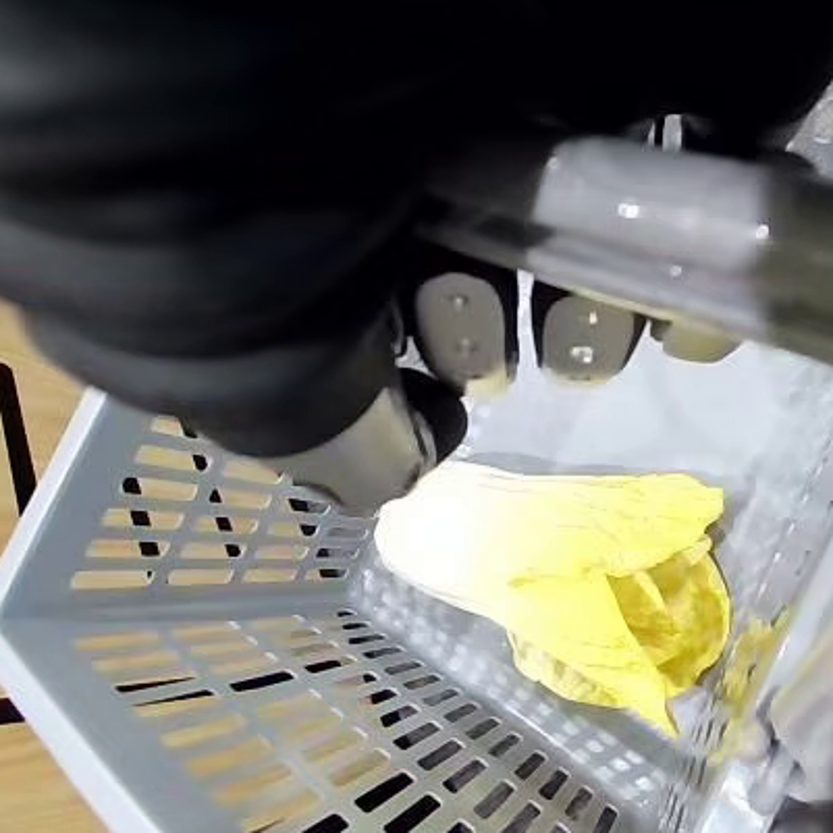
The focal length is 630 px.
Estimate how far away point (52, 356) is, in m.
0.07
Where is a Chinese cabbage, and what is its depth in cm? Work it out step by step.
Location: (553, 561)
Opposite edges: (521, 669), (592, 474)
Size in the image = √((592 - 521)² + (669 - 474)²) = 208 px
Real size ≈ 10.6 cm
Depth = focal length × real size / size in the image = 630 × 10.6 / 208 = 32.1 cm
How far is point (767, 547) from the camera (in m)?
0.28
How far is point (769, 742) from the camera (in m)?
0.12
